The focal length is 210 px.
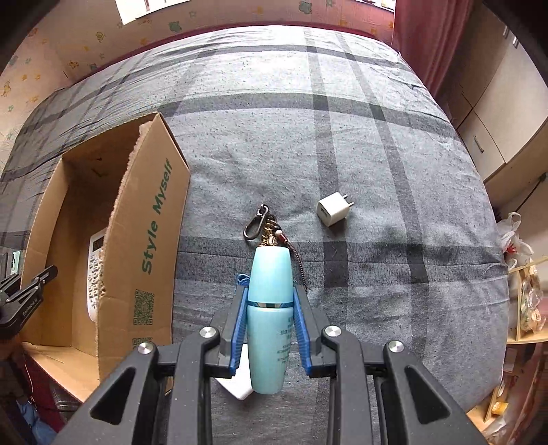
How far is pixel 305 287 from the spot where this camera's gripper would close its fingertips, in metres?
0.10

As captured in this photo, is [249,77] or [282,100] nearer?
[282,100]

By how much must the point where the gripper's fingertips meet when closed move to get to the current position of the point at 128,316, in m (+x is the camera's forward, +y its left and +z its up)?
(0.005, 0.116, -0.028)

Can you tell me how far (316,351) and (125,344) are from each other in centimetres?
15.0

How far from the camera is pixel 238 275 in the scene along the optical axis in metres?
0.23

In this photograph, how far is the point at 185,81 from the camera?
14.92 inches

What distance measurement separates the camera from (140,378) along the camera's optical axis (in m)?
0.05

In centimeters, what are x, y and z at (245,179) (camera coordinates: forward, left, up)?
(27.2, 3.2, 7.6)

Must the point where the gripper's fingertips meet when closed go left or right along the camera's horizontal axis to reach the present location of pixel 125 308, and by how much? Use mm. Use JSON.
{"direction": "left", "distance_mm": 116}

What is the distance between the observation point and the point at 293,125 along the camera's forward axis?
0.31m

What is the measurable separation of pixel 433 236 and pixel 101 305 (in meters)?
0.38

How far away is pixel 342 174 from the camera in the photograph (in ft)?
0.89

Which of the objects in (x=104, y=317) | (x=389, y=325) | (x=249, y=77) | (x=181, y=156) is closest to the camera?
(x=104, y=317)

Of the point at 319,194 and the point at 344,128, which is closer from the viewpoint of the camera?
the point at 319,194

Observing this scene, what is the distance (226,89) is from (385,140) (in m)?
0.33

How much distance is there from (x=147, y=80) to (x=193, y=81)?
20.6cm

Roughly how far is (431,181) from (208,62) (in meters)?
0.60

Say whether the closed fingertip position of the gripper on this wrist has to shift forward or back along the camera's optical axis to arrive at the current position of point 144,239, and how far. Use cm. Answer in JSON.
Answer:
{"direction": "forward", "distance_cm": 3.9}

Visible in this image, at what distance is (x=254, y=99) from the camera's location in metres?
0.34

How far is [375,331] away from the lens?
0.20 metres

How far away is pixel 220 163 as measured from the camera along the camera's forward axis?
28.4 centimetres

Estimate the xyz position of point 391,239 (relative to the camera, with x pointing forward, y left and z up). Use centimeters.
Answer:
(23.5, -15.2, -0.2)

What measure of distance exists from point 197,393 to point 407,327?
0.802ft

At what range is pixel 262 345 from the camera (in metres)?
0.10

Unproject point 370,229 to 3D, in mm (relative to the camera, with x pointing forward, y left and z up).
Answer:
(239, -123, 10)

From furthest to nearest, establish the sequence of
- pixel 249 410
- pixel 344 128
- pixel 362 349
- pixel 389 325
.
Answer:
pixel 344 128
pixel 389 325
pixel 249 410
pixel 362 349

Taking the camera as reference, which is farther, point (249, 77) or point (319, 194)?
point (249, 77)
